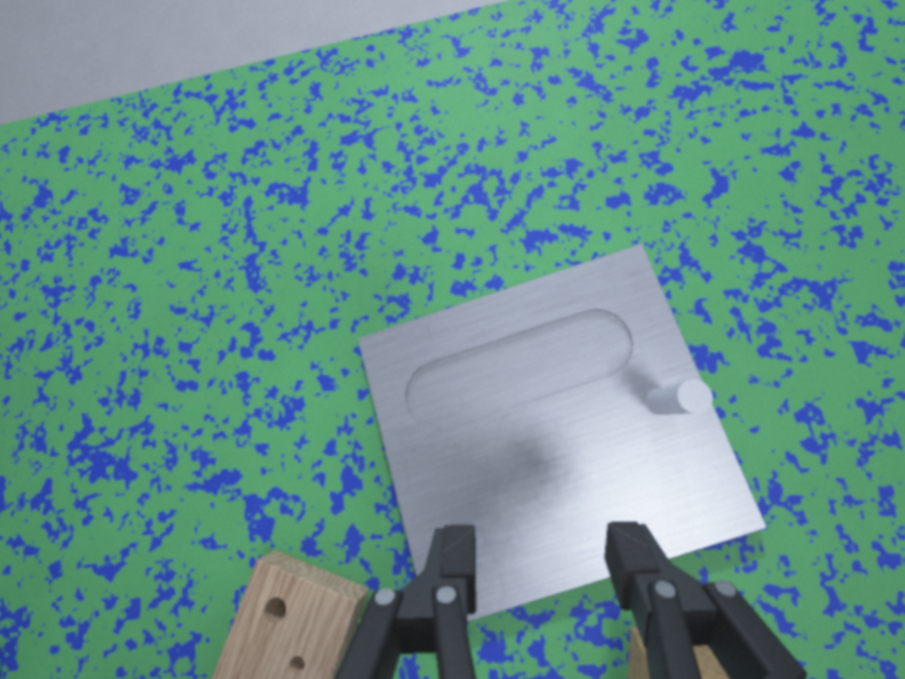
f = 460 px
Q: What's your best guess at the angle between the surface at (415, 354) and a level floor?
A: Approximately 0 deg
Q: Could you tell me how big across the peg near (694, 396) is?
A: Approximately 14 mm
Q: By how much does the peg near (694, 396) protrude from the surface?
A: Approximately 59 mm
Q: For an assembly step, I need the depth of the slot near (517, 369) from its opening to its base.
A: Approximately 3 mm
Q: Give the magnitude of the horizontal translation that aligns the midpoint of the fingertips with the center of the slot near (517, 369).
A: Approximately 66 mm
